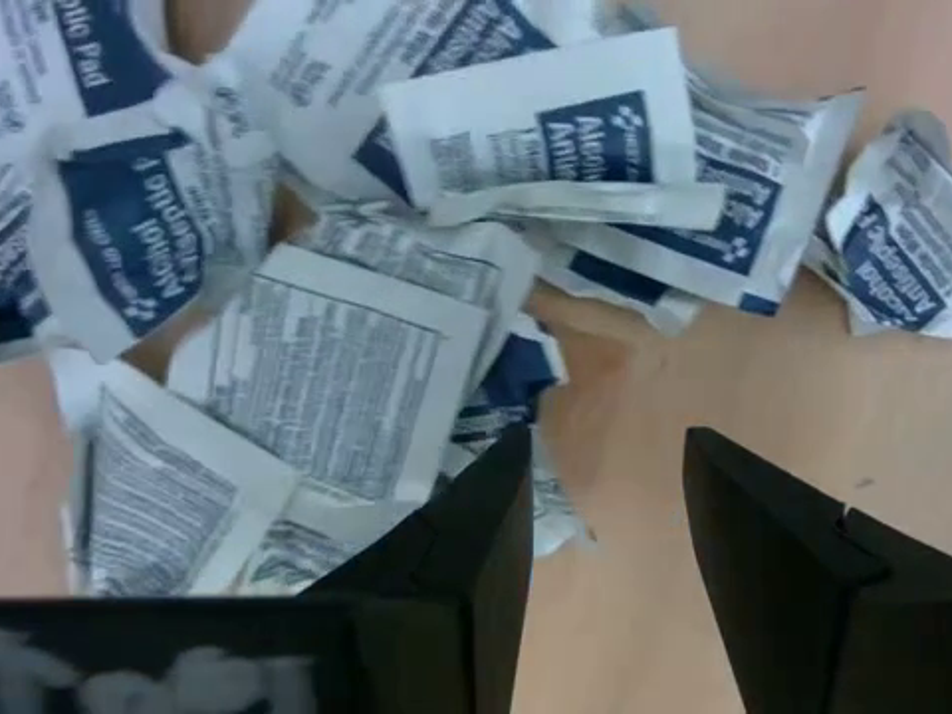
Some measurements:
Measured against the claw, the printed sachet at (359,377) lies left.
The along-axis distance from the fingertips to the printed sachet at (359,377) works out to 0.6 centimeters.
